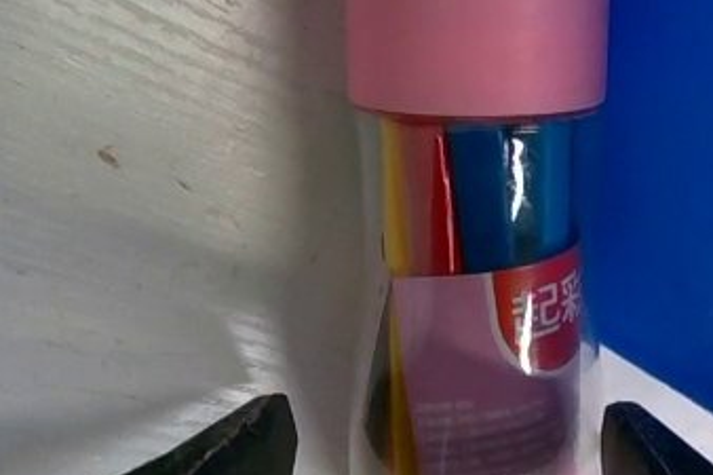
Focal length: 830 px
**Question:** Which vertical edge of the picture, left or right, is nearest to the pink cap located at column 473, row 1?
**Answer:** right

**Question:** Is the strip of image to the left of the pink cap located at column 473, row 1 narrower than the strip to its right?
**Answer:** no

